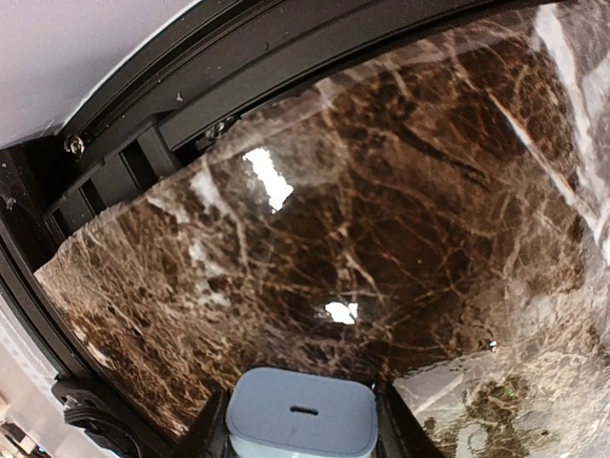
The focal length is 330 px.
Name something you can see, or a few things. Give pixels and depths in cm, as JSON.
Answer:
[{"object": "black frame rail", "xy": [238, 57], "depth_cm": 10.4}]

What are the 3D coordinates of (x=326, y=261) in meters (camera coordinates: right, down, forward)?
(0.007, 0.008, 0.077)

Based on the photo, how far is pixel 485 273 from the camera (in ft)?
0.226

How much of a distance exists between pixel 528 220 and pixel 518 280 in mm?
16

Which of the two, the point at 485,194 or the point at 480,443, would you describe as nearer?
the point at 485,194

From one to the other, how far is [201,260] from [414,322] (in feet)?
0.191

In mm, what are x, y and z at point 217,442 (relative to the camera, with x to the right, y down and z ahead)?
(-21, 55, 71)

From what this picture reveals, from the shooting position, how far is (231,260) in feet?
0.270

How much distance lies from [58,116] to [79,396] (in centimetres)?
15.0

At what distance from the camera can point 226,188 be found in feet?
0.243

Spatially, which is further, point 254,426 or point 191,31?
point 191,31

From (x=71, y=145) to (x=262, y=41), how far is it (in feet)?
0.369

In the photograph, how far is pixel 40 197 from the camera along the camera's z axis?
12.3cm

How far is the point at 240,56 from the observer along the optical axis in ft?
0.341

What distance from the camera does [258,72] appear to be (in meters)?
0.076

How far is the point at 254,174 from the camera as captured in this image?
0.233ft

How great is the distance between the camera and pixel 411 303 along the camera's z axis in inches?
3.02
